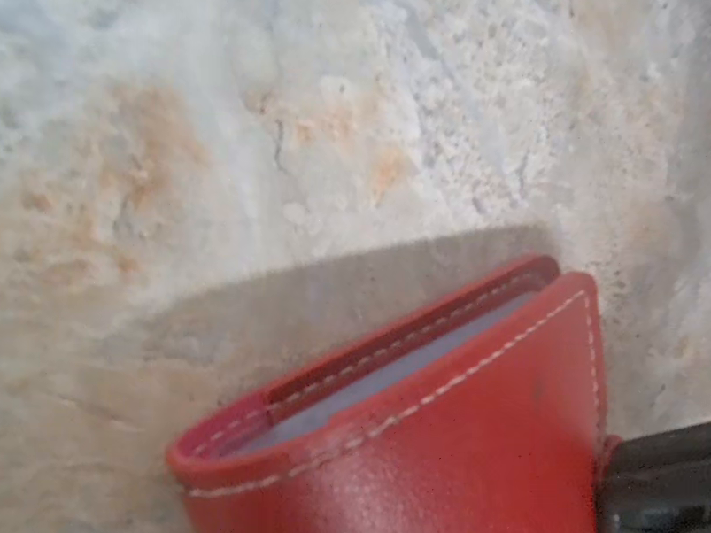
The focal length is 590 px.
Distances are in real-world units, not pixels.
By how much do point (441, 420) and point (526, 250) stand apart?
38 mm

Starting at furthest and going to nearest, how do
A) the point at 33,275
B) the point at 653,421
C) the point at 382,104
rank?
the point at 653,421
the point at 382,104
the point at 33,275

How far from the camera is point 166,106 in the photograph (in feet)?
0.251

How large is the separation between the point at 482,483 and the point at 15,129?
7.1 cm

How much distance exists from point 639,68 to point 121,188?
0.309 ft

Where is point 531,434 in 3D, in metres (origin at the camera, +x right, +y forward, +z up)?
(0.028, 0.089, -0.025)

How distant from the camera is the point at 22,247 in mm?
69

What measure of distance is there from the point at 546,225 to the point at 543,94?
0.066ft

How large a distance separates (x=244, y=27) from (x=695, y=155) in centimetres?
9.6

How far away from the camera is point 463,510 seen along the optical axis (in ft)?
0.268

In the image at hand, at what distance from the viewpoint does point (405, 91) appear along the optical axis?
9.2 cm

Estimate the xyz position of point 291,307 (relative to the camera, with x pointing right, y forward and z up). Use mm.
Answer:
(-9, 84, -6)

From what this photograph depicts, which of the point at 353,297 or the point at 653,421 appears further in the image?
the point at 653,421

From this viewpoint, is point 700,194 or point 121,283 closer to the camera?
point 121,283

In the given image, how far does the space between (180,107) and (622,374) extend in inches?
3.73

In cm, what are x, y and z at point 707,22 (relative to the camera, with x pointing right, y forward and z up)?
(7.1, 12.6, 4.4)

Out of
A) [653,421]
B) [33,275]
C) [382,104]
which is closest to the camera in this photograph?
[33,275]

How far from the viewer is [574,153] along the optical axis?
10.9 cm

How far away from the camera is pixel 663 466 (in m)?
0.095

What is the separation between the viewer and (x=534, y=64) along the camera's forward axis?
0.340 feet

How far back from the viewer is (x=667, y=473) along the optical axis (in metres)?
0.093

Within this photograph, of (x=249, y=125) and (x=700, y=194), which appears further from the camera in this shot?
(x=700, y=194)

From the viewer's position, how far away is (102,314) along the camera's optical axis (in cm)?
7.3
